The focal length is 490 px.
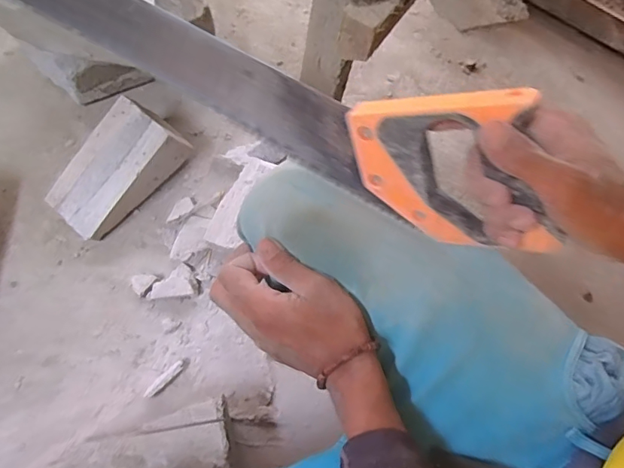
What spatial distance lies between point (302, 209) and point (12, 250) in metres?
0.567

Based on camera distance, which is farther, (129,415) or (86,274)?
(86,274)

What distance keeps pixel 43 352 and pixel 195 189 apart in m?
0.316

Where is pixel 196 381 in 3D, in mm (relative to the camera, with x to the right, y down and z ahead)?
(-158, 201, 666)

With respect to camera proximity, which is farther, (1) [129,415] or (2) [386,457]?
(1) [129,415]

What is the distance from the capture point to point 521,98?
28.5cm

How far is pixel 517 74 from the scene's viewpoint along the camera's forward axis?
0.884 meters

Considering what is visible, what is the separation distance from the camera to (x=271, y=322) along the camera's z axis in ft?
1.188

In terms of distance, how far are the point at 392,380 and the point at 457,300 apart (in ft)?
0.270

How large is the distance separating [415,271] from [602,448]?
0.658ft

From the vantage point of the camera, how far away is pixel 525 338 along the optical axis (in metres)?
0.380

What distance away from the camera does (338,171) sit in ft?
1.274

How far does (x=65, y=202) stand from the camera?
28.42 inches

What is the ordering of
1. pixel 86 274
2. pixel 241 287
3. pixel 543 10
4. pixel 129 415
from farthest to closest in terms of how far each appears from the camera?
pixel 543 10, pixel 86 274, pixel 129 415, pixel 241 287

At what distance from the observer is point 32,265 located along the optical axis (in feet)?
2.378

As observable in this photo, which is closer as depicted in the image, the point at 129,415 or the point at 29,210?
the point at 129,415

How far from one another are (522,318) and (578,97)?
661mm

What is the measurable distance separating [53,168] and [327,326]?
61.9cm

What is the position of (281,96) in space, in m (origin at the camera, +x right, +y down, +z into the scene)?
(-0.023, -0.103, 0.366)

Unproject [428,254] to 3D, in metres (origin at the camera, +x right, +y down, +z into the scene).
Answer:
(0.091, 0.016, 0.380)

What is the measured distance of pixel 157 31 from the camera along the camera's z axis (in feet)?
1.294

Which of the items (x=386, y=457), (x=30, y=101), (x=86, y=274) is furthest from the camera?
(x=30, y=101)

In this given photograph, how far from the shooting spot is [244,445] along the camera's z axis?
63.6cm
